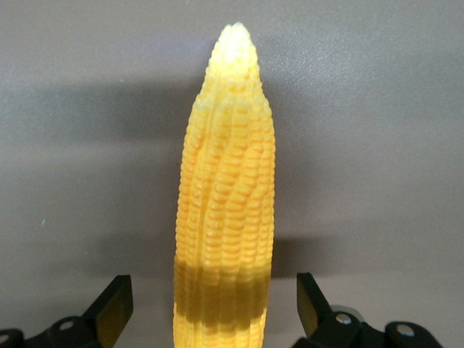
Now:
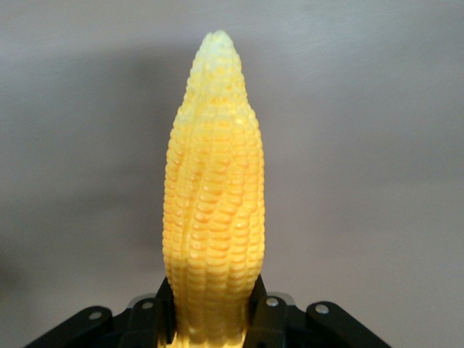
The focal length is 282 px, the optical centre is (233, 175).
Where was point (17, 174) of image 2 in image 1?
out of view
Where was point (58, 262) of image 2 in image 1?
out of view
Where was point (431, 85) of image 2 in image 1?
[363, 153]
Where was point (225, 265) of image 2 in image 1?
moved
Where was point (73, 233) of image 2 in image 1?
out of view
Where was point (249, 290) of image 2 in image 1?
on the gripper
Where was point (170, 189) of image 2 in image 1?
moved
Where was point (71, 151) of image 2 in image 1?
out of view
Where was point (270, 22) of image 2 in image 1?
[106, 54]
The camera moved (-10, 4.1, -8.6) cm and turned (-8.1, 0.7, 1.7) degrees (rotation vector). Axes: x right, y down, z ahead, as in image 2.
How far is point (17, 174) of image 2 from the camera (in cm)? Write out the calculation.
In image 1: out of view, so can't triangulate
Depth ≈ 27.8 cm
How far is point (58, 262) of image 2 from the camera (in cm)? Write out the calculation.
In image 1: out of view, so can't triangulate
Depth ≈ 32.2 cm
